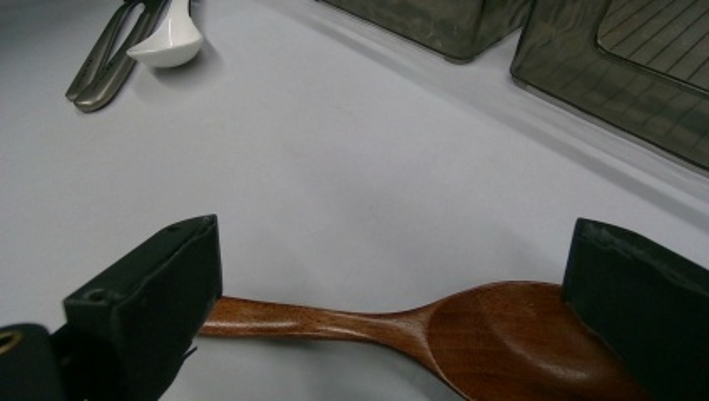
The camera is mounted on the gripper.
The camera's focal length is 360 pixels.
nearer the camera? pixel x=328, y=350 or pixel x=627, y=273 pixel x=627, y=273
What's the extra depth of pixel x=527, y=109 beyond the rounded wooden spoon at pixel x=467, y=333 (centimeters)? 7.6 cm
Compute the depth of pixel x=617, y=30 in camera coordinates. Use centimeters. 22.4 cm
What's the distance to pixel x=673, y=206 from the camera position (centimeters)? 14.6 cm
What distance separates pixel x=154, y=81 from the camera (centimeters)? 22.2 cm
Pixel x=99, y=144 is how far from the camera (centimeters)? 18.8 cm
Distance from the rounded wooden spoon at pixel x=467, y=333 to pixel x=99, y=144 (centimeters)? 19.7 cm
